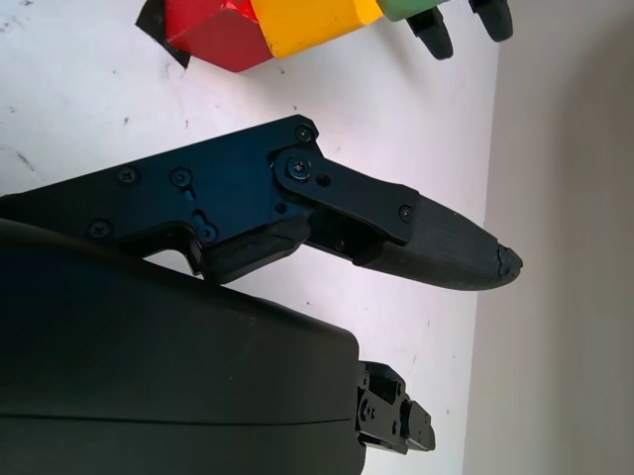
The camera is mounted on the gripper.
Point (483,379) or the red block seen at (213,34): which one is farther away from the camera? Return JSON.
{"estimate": "point (483,379)"}
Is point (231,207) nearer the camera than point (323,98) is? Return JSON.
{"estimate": true}
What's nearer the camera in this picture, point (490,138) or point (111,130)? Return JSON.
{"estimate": "point (111,130)"}
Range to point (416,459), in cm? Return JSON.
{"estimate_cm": 42.6}
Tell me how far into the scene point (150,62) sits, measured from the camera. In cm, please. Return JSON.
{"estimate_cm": 18.7}
